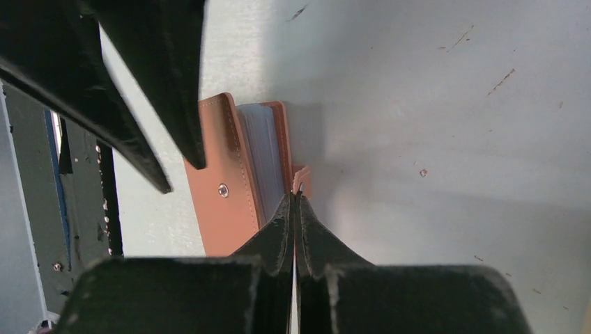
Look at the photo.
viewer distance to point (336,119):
17.9 cm.
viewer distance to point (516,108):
14.5 cm.
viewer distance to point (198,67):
10.8 cm.
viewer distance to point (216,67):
20.2 cm.
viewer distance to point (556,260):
15.2 cm.
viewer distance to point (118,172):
26.0 cm.
